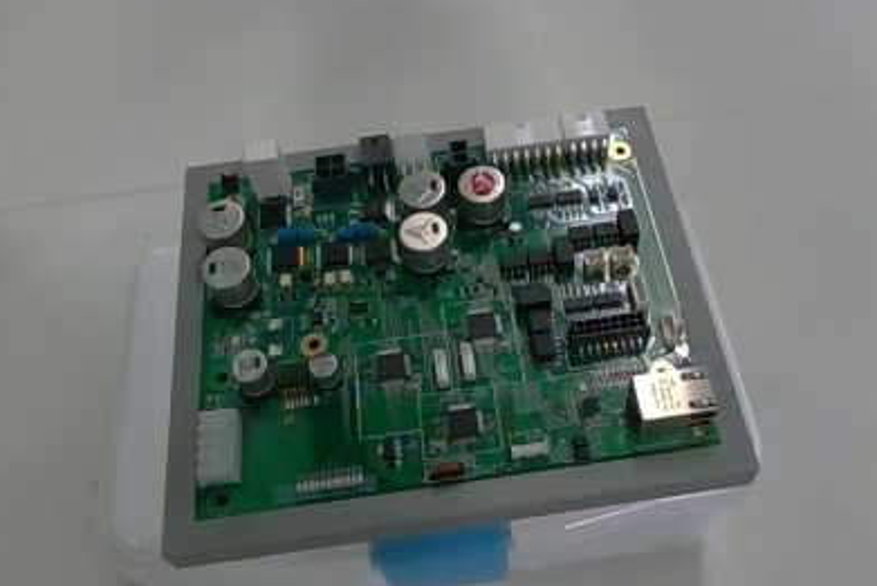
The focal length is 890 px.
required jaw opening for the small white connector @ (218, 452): 0.015 m.
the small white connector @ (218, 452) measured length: 0.024 m.
